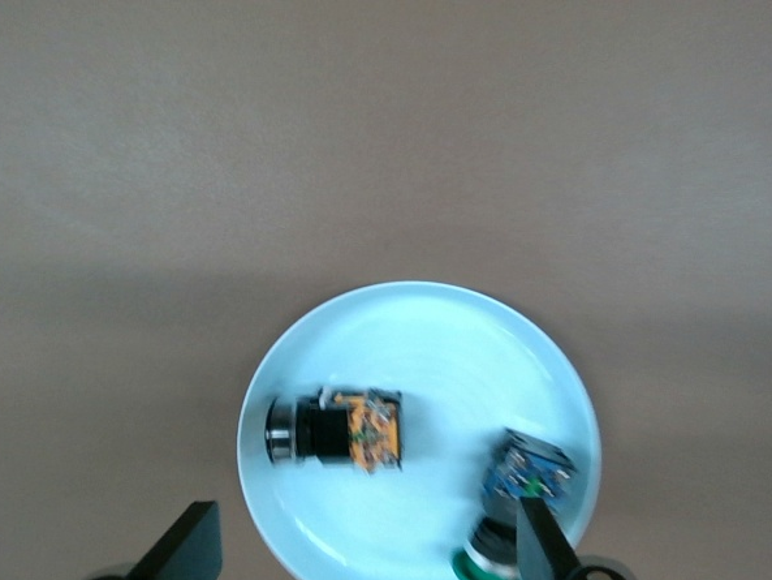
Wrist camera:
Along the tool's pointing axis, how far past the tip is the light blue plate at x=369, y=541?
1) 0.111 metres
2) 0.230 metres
1

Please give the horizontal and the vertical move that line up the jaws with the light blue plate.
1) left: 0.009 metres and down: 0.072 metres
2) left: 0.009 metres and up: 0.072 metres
1

